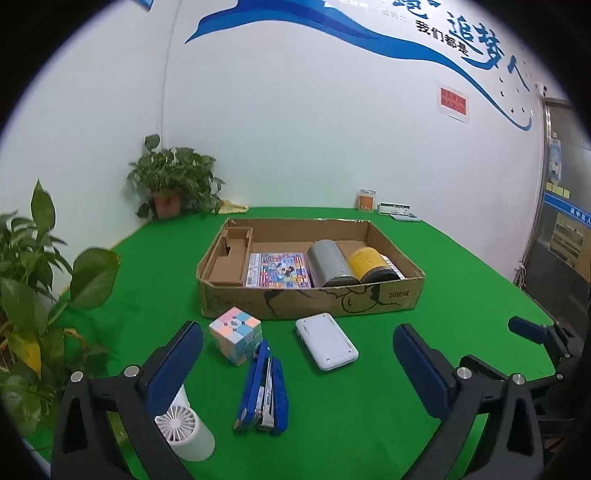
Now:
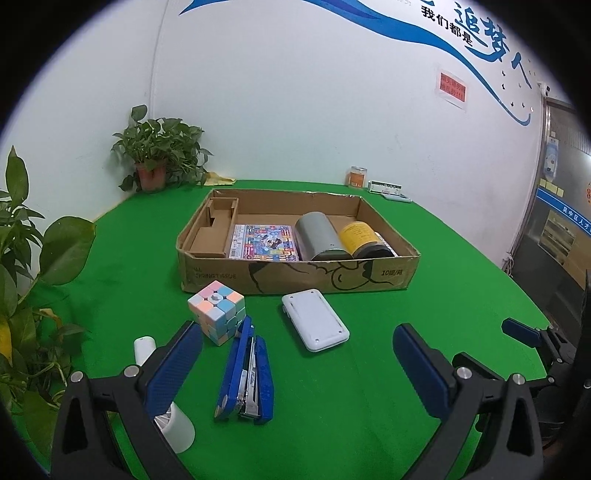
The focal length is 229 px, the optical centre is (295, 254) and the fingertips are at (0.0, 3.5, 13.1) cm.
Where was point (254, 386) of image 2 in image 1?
[270, 401]
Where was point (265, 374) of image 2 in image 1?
[280, 391]
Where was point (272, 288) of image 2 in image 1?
[286, 313]
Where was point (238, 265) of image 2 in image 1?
[254, 293]
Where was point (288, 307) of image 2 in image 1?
[301, 330]
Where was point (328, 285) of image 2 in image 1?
[339, 309]
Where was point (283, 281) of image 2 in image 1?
[296, 306]
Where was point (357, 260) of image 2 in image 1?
[365, 284]
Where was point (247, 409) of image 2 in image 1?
[263, 421]
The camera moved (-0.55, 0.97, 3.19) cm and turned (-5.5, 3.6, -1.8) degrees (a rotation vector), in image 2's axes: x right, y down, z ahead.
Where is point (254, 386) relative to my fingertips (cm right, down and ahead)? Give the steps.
In image 1: (270, 401)
Lens distortion: too large to triangulate
Estimated depth ≈ 22.1 cm
Right of the camera ≈ -4.5 cm
Down from the camera ≈ 14.7 cm
Offset = (right, down, depth) - fingertips = (-4.5, 14.7, 22.1) - (0.0, 3.5, 13.1) = (-4.5, 11.2, 9.0) cm
If I closed now, would that point be between the fingertips? no
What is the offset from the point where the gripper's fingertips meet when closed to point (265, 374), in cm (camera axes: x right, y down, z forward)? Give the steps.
In image 1: (280, 391)
Lens distortion: too large to triangulate
Estimated depth ≈ 24.0 cm
Right of the camera ≈ -3.5 cm
Down from the camera ≈ 14.1 cm
Offset = (right, down, depth) - fingertips = (-3.5, 14.1, 24.0) - (0.0, 3.5, 13.1) = (-3.5, 10.6, 10.9) cm
If I closed now, would that point be between the fingertips? no
